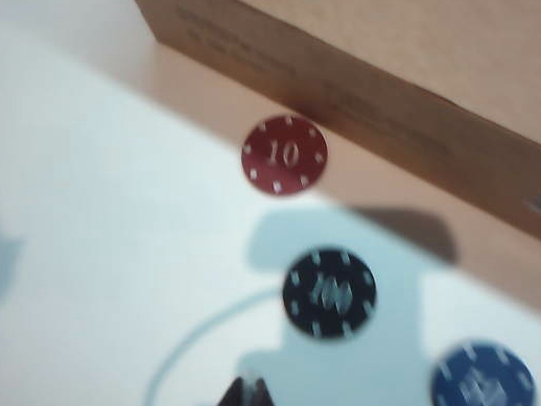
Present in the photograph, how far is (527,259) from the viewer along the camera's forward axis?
189 millimetres

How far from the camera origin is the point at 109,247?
8.39 inches

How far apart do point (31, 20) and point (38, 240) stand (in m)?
0.11

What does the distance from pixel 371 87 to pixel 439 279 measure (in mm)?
87

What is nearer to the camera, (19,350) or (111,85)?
(19,350)

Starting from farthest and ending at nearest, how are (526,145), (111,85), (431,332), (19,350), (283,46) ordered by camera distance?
(111,85) → (19,350) → (431,332) → (283,46) → (526,145)

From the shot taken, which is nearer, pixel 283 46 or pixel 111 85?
pixel 283 46

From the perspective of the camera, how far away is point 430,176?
0.637 ft

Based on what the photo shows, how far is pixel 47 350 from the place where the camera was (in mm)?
207

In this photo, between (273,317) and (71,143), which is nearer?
(273,317)

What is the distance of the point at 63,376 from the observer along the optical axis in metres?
0.20

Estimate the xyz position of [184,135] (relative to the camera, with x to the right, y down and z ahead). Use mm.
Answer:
(-39, -31, 220)

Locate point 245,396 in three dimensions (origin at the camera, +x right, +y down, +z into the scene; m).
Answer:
(-0.010, 0.077, 0.193)

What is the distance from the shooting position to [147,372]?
0.20 m

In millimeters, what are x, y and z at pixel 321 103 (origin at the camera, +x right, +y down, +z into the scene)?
(20, -40, 189)

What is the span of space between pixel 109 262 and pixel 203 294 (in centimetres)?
4.4

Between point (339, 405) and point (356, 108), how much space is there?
11.6cm

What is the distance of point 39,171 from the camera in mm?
225

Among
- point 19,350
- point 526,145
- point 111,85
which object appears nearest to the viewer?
point 526,145

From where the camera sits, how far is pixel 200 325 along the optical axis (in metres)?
0.20

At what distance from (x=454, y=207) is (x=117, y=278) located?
147 mm

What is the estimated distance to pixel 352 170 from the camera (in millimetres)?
206

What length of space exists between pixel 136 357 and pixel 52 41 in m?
0.16
